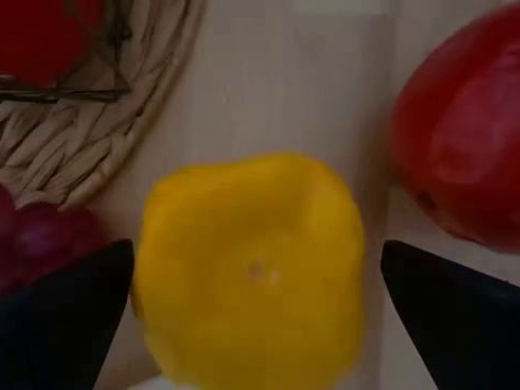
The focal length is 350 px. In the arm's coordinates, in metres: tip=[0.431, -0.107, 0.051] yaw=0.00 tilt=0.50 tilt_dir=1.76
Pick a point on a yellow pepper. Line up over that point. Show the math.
Yellow pepper: pixel (252, 265)
Where the gripper would land: (265, 259)
Offset right in the picture ≈ -0.004 m
Offset up in the picture ≈ -0.002 m
Picture right, in the arm's axes = (cos(yaw), sin(yaw)) = (cos(0.00), sin(0.00)) = (1.000, 0.000)
Picture up, in the arm's axes = (-sin(yaw), cos(yaw)) = (0.000, 1.000)
Move = offset right × picture right + offset up × picture up = -0.004 × (1.000, 0.000) + (-0.002) × (0.000, 1.000) = (-0.004, -0.002) m
Goal = tip + move = (0.431, -0.107) + (-0.004, -0.002) = (0.427, -0.109) m
Distance to move = √((-0.004)² + (-0.002)²) = 0.004 m
Lined up before moving (within 0.02 m)? 0.004 < 0.02, so yes
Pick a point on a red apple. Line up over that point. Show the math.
Red apple: pixel (491, 130)
Where the gripper would land: (265, 259)
Offset right in the picture ≈ 0.063 m
Offset up in the picture ≈ 0.036 m
Picture right, in the arm's axes = (cos(yaw), sin(yaw)) = (cos(0.00), sin(0.00)) = (1.000, 0.000)
Picture up, in the arm's axes = (-sin(yaw), cos(yaw)) = (0.000, 1.000)
Move = offset right × picture right + offset up × picture up = 0.063 × (1.000, 0.000) + 0.036 × (0.000, 1.000) = (0.063, 0.036) m
Goal = tip + move = (0.431, -0.107) + (0.063, 0.036) = (0.494, -0.071) m
Distance to move = √(0.063² + 0.036²) = 0.073 m
Lined up before moving (within 0.02 m)? 0.073 ≥ 0.02, so no
